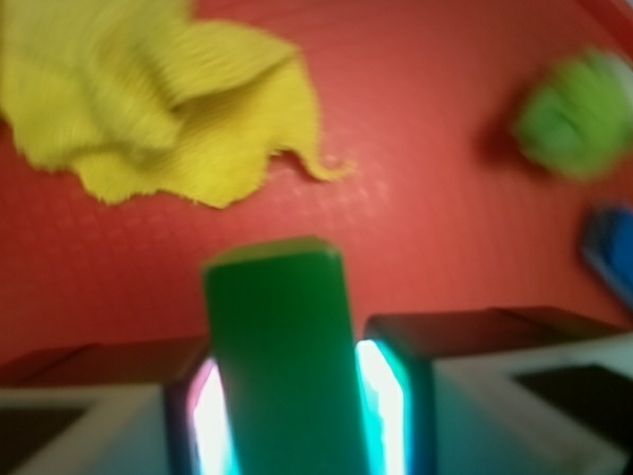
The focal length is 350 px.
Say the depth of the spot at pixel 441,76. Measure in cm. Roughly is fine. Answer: 14 cm
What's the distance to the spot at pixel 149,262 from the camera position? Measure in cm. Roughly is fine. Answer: 13 cm
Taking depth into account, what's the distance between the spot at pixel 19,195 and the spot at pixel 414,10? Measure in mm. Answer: 165 mm
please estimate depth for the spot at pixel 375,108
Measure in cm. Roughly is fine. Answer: 13 cm
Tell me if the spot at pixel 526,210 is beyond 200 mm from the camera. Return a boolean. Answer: false
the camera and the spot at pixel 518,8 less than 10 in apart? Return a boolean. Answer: true
